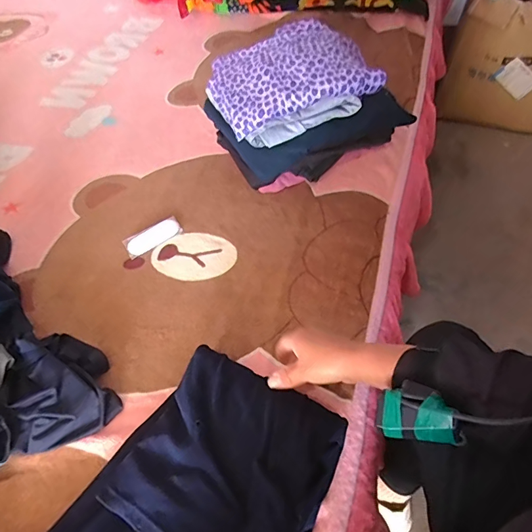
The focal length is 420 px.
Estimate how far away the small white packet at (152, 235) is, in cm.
74.1
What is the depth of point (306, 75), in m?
0.69
